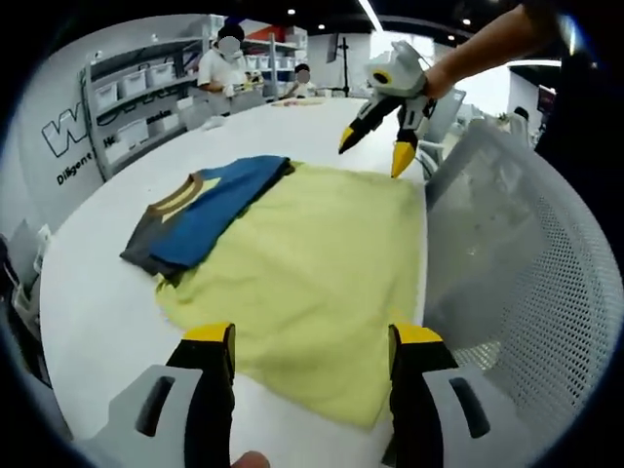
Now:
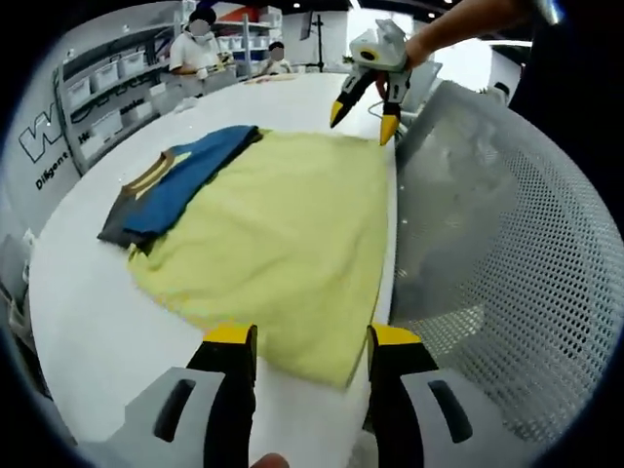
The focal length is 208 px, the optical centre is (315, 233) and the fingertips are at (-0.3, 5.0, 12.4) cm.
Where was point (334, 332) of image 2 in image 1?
[363, 379]
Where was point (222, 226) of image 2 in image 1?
[255, 265]
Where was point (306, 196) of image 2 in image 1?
[340, 240]
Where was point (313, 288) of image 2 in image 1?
[346, 336]
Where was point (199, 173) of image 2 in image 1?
[231, 204]
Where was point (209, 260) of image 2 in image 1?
[242, 300]
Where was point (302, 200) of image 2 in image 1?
[336, 245]
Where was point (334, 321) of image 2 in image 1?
[364, 368]
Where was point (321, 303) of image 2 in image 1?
[353, 351]
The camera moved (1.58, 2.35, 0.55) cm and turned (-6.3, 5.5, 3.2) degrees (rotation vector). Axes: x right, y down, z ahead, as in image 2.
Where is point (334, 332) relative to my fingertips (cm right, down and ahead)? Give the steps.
In image 1: (363, 379)
Lens distortion: too large to triangulate
Depth by eye ≈ 13.5 cm
Right of the camera ≈ 1.3 cm
Down from the camera ≈ 7.0 cm
Offset = (right, down, depth) - fingertips = (1.3, 7.0, 13.5) - (-0.3, 5.0, 12.4) = (1.6, 2.0, 1.1) cm
Would closing now pinch that exact spot? no
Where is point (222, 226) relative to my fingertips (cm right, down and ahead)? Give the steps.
In image 1: (255, 265)
Lens distortion: too large to triangulate
Depth by eye ≈ 20.3 cm
Right of the camera ≈ -9.8 cm
Down from the camera ≈ -0.7 cm
Offset = (right, down, depth) - fingertips = (-9.8, -0.7, 20.3) - (-0.3, 5.0, 12.4) = (-9.5, -5.7, 7.9) cm
Would closing now pinch that exact spot? no
